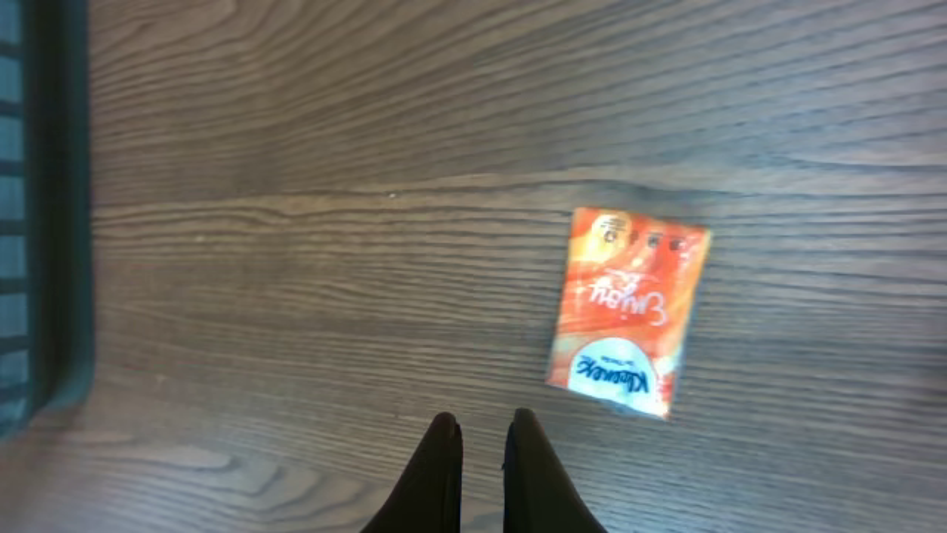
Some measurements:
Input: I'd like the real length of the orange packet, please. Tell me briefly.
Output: The longest side of the orange packet is approximately 75 mm.
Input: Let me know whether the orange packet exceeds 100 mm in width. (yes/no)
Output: no
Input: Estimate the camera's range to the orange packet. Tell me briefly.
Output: The depth of the orange packet is 187 mm.
